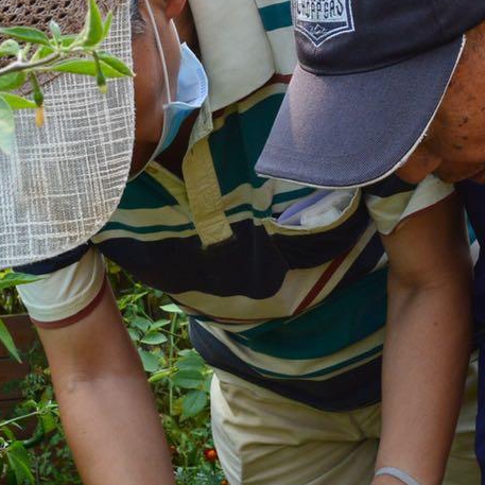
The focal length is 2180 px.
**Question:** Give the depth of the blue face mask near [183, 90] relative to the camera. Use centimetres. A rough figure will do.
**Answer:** 152 centimetres or so.

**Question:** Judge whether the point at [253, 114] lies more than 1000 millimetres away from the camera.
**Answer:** Yes.

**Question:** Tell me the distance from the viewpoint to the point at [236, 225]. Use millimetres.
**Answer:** Approximately 1631 millimetres.

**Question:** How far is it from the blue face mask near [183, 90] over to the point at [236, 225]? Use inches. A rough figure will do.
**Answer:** Somewhere around 6 inches.

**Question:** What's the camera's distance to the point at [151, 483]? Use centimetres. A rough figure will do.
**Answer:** I'd estimate 166 centimetres.

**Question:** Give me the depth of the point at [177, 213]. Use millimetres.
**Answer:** Roughly 1634 millimetres.

